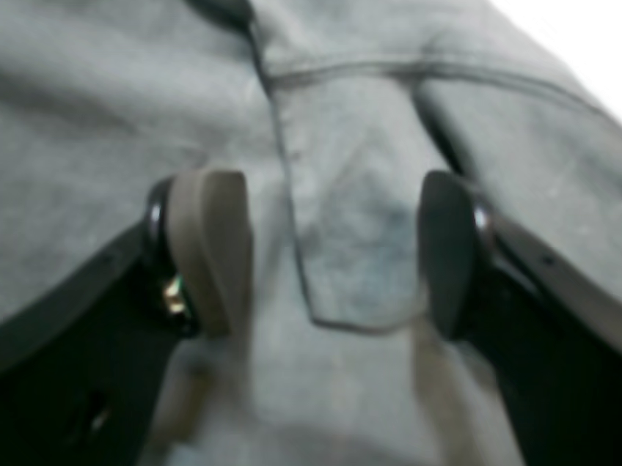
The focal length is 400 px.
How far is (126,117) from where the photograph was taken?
0.380ft

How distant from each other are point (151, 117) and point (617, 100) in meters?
0.162

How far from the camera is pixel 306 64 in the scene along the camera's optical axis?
0.118m

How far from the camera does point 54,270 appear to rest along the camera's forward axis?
110mm

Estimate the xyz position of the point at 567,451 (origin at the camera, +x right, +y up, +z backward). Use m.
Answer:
(0.041, -0.035, -0.063)

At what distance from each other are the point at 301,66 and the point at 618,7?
0.129 meters

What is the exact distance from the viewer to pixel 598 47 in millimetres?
143

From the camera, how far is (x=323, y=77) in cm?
11.8

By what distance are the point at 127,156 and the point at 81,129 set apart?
1.5 centimetres

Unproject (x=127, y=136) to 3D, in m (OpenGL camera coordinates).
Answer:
(-0.052, 0.027, -0.116)

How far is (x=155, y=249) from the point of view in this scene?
80 mm

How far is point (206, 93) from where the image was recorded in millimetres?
117

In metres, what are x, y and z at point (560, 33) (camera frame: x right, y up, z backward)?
(0.091, 0.073, -0.141)

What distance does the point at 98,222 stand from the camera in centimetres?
11.2

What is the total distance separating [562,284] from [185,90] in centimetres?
10.6

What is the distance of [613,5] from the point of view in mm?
145
